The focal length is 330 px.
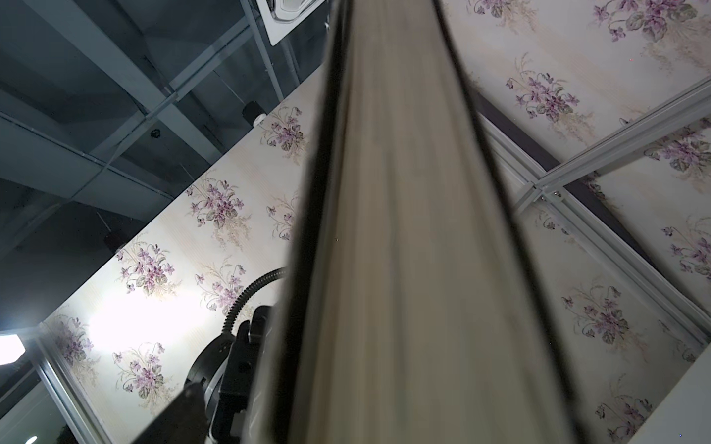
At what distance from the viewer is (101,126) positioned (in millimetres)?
2248

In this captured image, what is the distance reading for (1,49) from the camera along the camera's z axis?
172.4 centimetres

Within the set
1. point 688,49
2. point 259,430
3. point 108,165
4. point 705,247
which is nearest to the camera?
point 259,430

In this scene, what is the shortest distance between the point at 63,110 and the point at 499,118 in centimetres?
292.5

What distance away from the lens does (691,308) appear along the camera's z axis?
0.710m

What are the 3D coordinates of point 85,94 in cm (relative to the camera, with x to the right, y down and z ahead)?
(-201.6, -89.0, 226.8)

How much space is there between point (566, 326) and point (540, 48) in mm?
518

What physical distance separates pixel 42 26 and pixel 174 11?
91.7 centimetres

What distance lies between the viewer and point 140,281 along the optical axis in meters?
0.727

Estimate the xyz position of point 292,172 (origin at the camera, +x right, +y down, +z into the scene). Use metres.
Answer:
(-0.153, -0.111, 0.785)

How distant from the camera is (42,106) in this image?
2120 millimetres

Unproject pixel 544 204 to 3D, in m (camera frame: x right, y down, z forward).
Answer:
(0.405, -0.036, 0.770)

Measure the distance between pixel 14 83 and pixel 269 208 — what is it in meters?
2.406

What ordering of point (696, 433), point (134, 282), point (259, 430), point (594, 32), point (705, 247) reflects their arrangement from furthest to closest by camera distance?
point (134, 282)
point (705, 247)
point (696, 433)
point (594, 32)
point (259, 430)

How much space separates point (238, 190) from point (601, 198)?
0.797 metres

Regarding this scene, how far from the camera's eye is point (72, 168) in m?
2.128

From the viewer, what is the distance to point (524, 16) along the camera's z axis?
1.970 ft

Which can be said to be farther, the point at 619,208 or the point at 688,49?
the point at 619,208

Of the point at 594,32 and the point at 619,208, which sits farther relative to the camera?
the point at 619,208

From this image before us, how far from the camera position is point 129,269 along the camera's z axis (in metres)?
0.729

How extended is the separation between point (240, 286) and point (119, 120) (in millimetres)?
2281

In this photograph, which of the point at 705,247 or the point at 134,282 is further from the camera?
the point at 134,282

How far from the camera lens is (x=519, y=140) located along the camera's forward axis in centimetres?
79.1
